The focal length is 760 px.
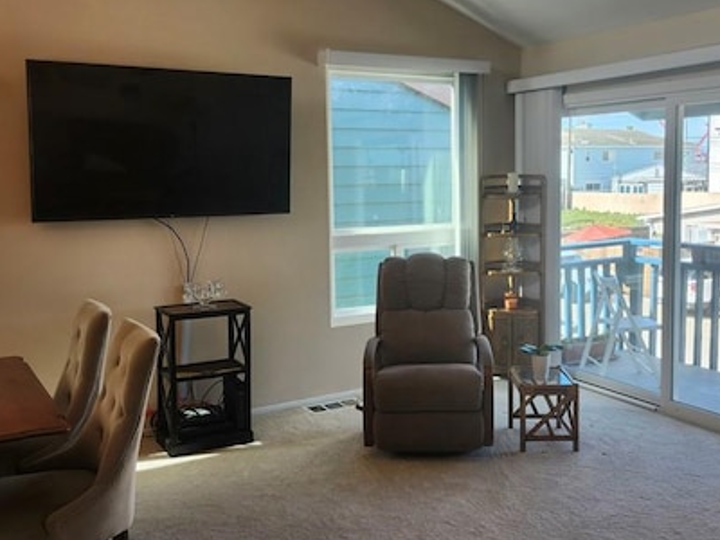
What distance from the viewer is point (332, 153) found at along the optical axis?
5.03 meters

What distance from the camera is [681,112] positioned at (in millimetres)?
4389

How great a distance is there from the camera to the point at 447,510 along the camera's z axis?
3.41 meters

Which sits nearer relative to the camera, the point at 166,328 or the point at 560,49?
the point at 166,328

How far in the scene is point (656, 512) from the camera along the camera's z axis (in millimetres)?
3296

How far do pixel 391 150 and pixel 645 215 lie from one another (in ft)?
5.78

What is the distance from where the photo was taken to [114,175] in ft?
13.8

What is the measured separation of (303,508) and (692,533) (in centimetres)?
168

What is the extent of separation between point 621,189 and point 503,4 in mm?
1469

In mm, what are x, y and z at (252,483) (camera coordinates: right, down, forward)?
(-522, 1050, 3823)

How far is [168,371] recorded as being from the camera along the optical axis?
169 inches

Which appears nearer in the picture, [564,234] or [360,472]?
[360,472]

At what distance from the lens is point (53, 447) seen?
3.07 meters

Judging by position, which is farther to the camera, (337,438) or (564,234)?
(564,234)

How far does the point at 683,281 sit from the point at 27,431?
12.1 ft

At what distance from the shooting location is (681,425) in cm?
440

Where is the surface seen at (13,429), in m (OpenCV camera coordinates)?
(-1.04, 0.48, 2.39)

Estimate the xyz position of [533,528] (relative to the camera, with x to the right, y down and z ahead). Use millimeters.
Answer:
(739, 1093, 3204)

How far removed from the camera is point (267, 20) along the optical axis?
4663 mm

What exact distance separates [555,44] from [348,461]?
127 inches

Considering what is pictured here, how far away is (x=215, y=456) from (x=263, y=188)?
159 centimetres
